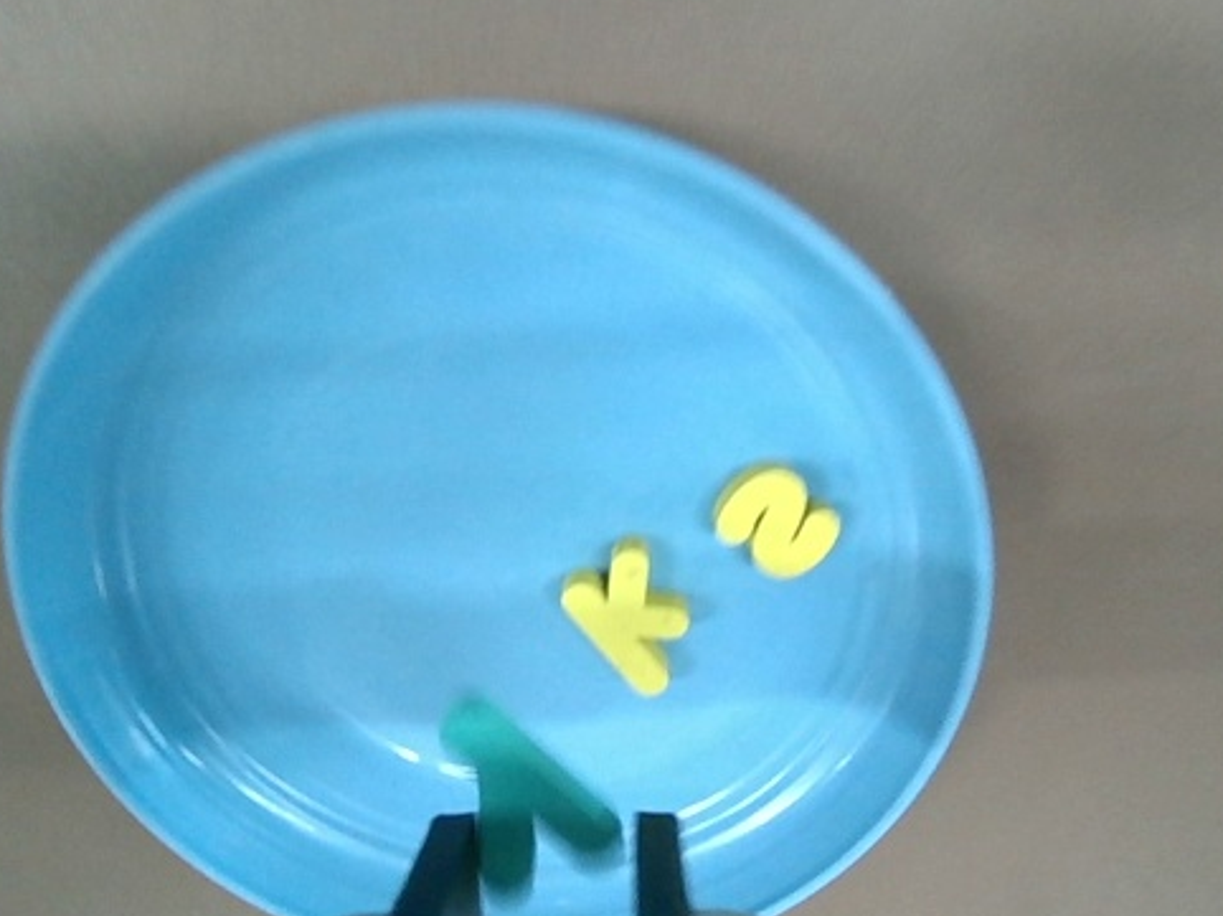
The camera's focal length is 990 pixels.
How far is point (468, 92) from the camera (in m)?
0.182
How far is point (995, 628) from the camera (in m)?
0.225
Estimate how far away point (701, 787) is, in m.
0.236
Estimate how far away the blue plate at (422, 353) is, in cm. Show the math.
Actual size ~ 18.9 cm
Opposite edges: (5, 524), (984, 498)
Size in the image = sqrt((984 - 5)**2 + (524 - 498)**2) = 979 px
Depth = focal length * actual size / size in the image = 990 * 18.9 / 979 = 19.1 cm
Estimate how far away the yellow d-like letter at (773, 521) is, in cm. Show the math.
Actual size ~ 2.6 cm
Opposite edges: (732, 480), (816, 564)
Size in the image = sqrt((816 - 732)**2 + (564 - 480)**2) = 119 px
Depth = focal length * actual size / size in the image = 990 * 2.6 / 119 = 21.6 cm
